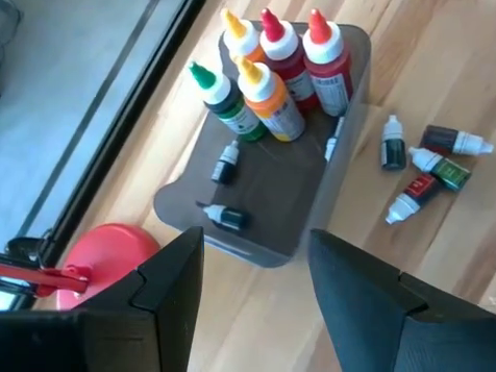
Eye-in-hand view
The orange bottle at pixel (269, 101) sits 10.6 inches from the camera.
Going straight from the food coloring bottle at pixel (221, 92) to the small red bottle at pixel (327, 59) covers 3.4 inches.
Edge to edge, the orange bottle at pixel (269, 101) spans 1.3 inches.
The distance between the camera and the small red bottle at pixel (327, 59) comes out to 9.7 inches.
